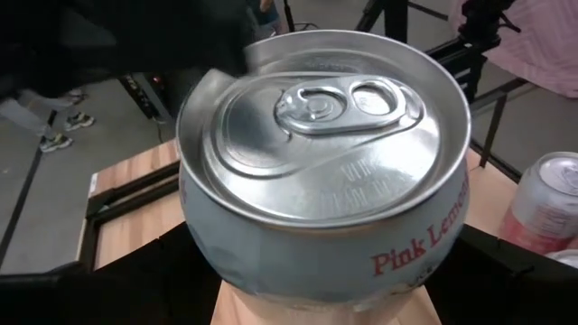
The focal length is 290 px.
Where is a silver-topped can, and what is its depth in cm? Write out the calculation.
Location: (323, 139)
Edge pixels: (182, 167), (466, 171)
Size in the image = sqrt((466 - 182)**2 + (171 - 167)**2) = 284 px
True size ~ 6.0 cm
Depth = focal length * true size / size in the image = 290 * 6.0 / 284 = 6.1 cm
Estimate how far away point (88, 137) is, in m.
2.622
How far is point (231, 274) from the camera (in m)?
0.064
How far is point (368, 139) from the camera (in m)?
0.059
